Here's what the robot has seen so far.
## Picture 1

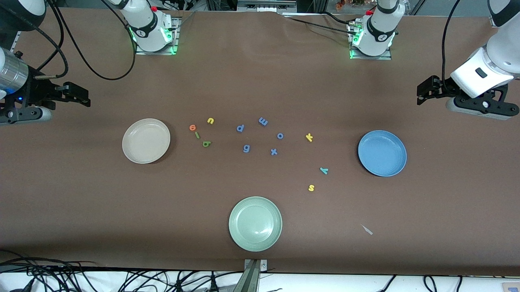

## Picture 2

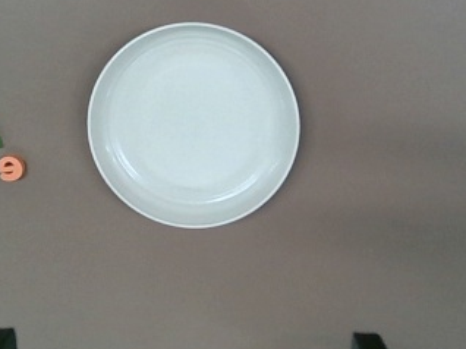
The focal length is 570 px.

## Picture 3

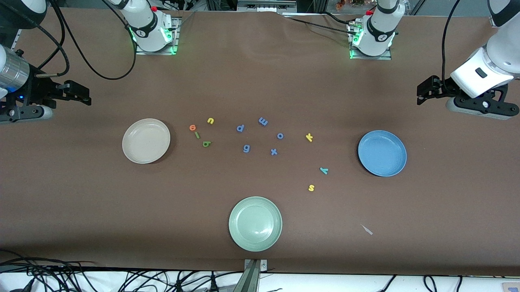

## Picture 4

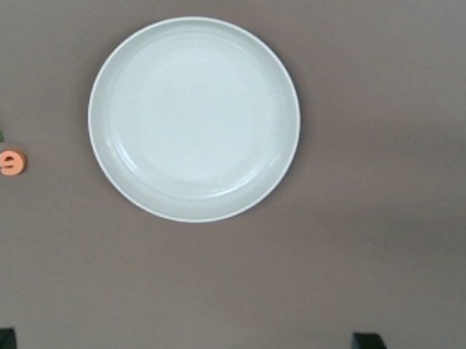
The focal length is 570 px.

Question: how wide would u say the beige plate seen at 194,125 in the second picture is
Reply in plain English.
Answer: Just about 20.4 cm.

